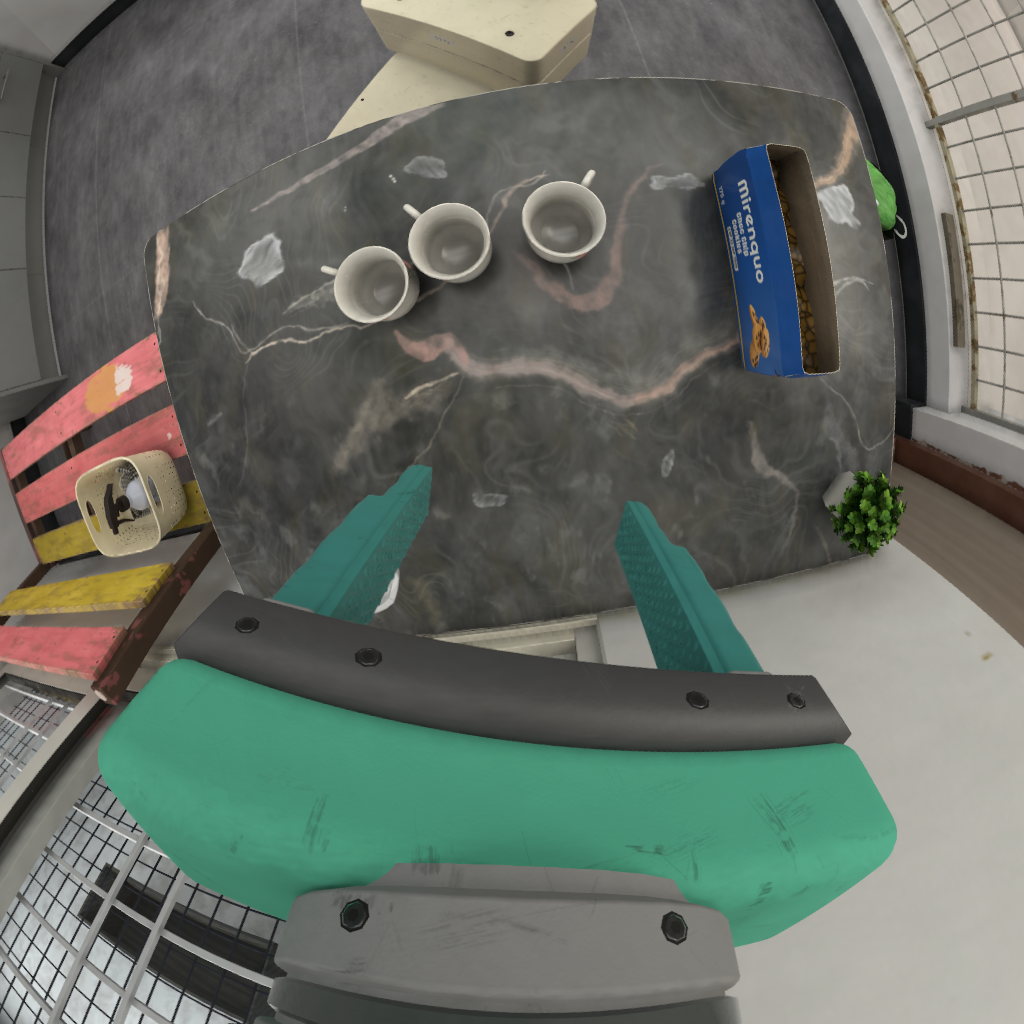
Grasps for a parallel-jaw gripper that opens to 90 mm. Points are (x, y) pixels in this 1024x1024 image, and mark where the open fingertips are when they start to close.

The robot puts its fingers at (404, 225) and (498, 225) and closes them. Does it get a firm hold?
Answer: Yes

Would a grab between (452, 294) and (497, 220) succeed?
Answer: Yes

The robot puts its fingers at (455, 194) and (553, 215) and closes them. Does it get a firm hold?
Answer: No

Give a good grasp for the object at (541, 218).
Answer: [[513, 211], [611, 235]]

